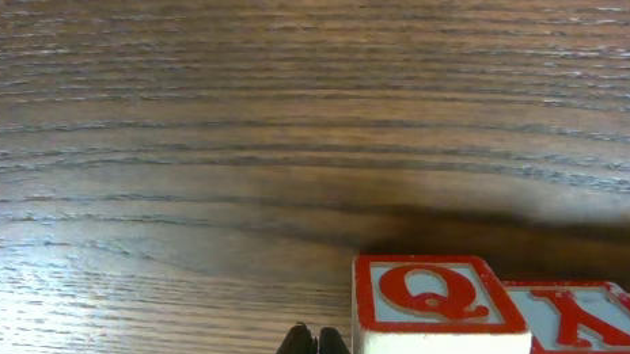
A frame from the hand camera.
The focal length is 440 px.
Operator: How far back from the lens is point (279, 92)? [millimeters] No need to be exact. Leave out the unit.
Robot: 94
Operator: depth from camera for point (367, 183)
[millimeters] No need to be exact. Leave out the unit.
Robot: 98
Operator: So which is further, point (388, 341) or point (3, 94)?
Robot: point (3, 94)
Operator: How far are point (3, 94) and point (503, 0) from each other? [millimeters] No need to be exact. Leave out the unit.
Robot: 108
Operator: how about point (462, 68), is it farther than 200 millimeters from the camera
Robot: no
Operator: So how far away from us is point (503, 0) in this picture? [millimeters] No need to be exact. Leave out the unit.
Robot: 86
